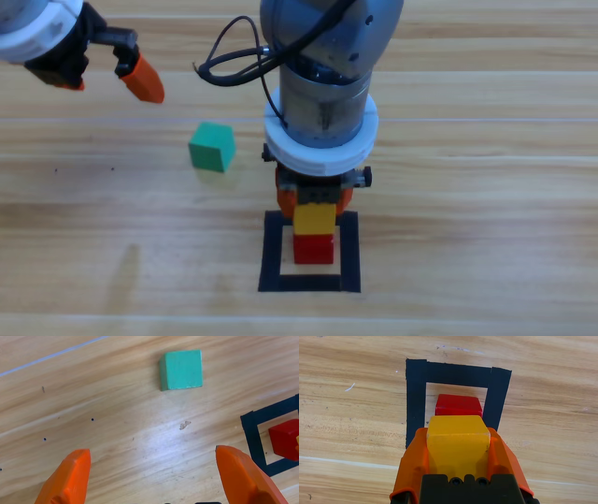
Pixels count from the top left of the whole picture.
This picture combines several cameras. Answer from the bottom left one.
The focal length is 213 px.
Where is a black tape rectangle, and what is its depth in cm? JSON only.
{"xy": [252, 434], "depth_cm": 29.6}
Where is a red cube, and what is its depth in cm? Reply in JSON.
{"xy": [286, 437], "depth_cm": 26.6}
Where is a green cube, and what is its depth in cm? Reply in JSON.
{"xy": [182, 370], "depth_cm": 23.3}
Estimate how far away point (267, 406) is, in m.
0.290
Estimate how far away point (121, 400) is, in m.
0.273
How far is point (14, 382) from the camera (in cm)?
25.9
